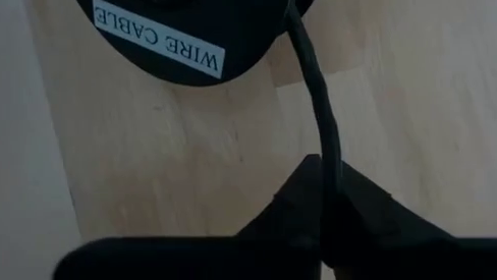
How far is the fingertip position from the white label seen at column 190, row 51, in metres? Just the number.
0.055
